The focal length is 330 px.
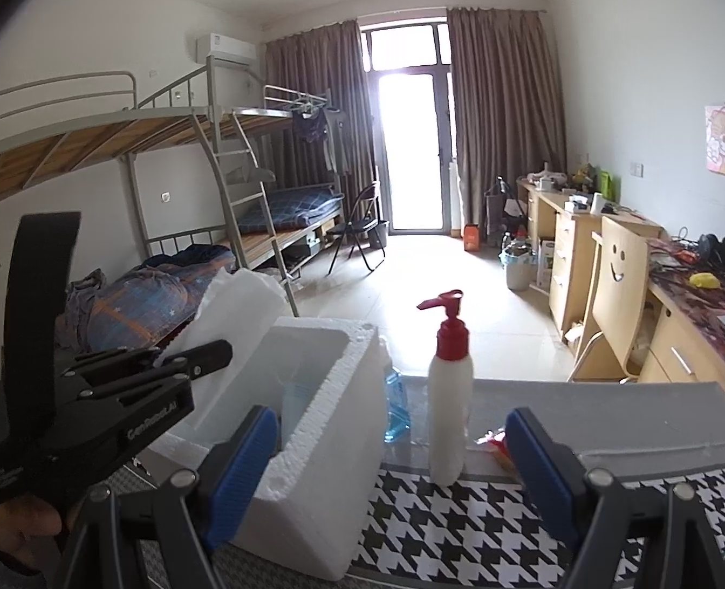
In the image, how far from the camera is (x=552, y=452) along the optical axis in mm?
78

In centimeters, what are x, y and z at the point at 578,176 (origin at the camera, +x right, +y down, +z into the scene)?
(169.1, -98.9, 211.4)

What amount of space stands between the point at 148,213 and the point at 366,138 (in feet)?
7.71

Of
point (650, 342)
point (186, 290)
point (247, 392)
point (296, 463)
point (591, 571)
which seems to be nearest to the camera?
point (591, 571)

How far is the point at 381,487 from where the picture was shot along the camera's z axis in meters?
0.29

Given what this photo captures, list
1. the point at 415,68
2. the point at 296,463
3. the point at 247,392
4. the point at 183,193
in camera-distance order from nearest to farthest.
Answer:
the point at 296,463
the point at 247,392
the point at 183,193
the point at 415,68

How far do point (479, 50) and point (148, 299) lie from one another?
11.914 ft

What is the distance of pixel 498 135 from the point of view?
2.97 metres

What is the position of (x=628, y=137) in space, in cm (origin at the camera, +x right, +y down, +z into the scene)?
(165.7, -106.6, 142.4)

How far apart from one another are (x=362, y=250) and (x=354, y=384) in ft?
9.68

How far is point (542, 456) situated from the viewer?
78 millimetres

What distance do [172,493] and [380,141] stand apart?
386.0 cm

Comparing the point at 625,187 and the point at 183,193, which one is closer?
the point at 625,187

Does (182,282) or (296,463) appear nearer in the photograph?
(296,463)

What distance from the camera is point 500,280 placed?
2.48 metres

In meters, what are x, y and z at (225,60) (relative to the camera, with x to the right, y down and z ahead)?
(-1.486, -2.476, 2.606)

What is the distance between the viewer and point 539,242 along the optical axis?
2201 mm

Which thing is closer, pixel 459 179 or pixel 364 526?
pixel 364 526

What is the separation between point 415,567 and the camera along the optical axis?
0.683 ft

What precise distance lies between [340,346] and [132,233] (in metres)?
2.61

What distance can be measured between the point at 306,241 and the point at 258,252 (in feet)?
3.51

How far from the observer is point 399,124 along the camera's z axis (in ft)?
11.17

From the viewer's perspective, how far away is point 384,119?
341.8cm
